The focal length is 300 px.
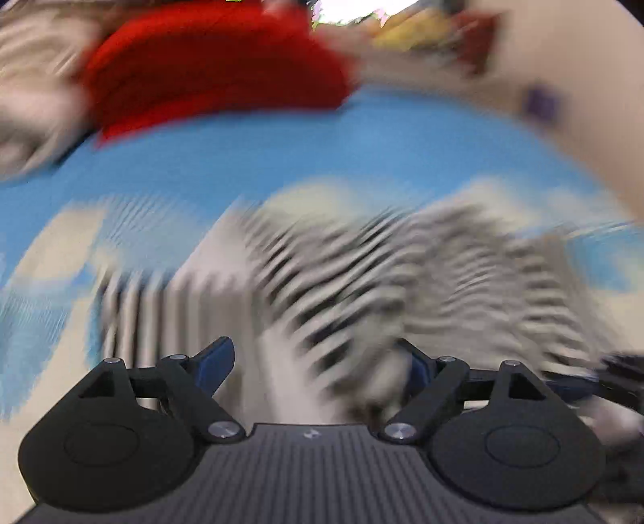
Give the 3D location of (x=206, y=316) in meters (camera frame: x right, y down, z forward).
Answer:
(-0.078, 0.033, 0.202)

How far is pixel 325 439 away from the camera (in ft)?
0.19

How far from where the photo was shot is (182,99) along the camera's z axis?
47.8 centimetres

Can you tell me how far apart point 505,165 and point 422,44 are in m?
0.91

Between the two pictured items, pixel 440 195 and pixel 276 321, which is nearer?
pixel 276 321

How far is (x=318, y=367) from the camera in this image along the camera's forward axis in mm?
189

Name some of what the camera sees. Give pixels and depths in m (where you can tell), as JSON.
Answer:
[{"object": "folded red blanket", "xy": [217, 69], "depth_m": 0.448}, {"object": "pale wall", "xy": [596, 101]}, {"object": "black-and-white striped small garment", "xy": [362, 278]}, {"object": "blue patterned cover", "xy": [322, 153], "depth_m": 0.470}]

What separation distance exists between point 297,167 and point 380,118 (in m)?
0.36

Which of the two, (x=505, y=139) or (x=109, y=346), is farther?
(x=505, y=139)

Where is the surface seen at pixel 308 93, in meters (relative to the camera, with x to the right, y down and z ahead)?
(-0.015, -0.371, 0.553)

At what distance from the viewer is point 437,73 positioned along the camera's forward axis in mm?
1052

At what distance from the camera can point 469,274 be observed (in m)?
0.25

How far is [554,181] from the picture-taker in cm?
56.4

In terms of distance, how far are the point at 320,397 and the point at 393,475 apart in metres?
0.14

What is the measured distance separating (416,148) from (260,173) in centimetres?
32.0

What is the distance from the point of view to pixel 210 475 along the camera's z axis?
0.04m

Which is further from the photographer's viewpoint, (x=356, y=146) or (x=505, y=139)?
(x=505, y=139)

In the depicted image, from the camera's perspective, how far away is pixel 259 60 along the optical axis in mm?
458
